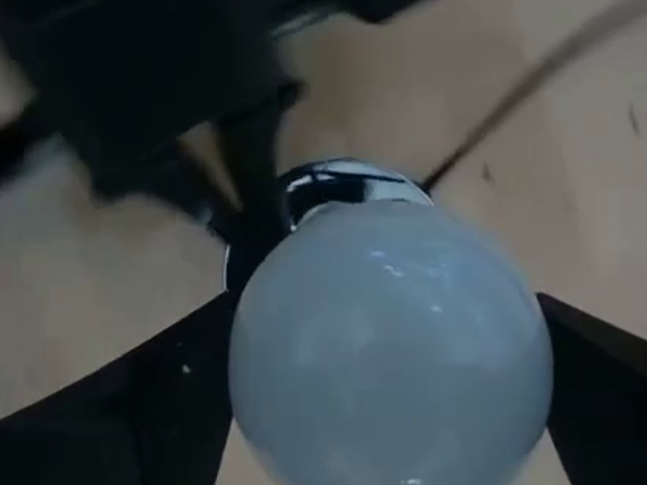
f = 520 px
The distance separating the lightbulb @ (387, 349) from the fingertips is 1.0 in.
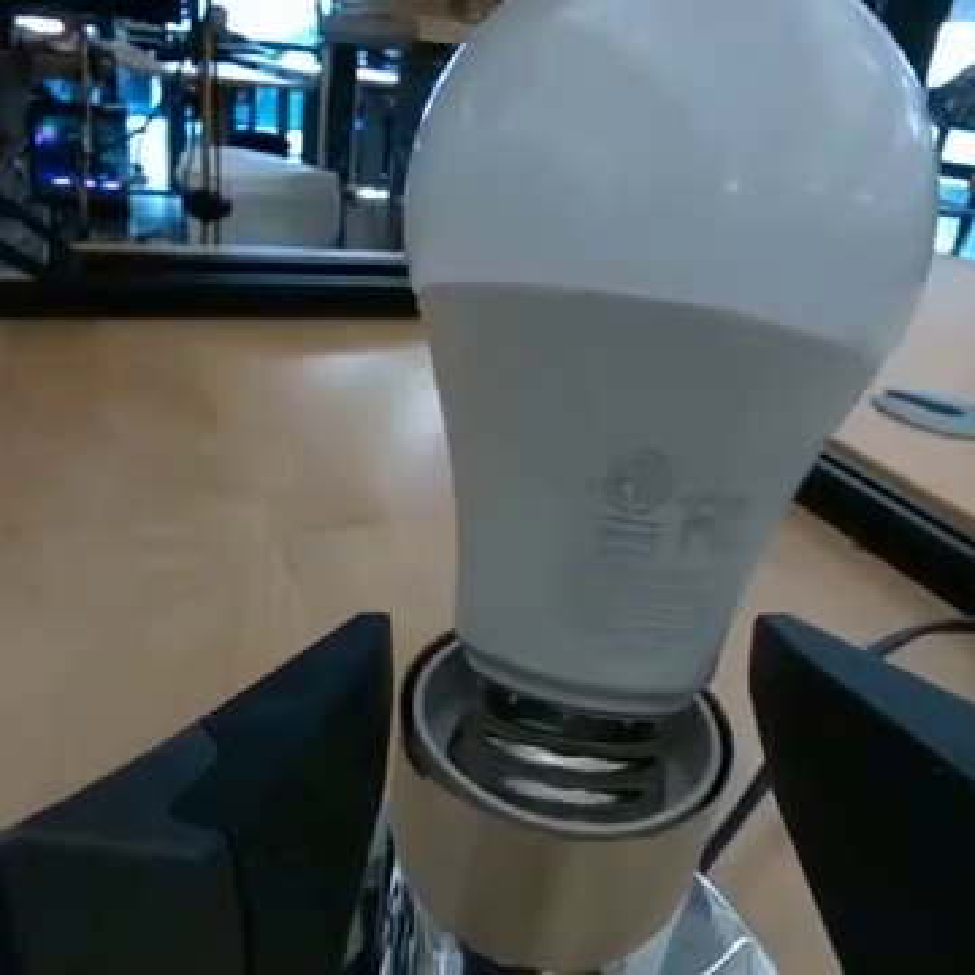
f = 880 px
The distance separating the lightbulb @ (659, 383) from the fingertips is 1.7 in.
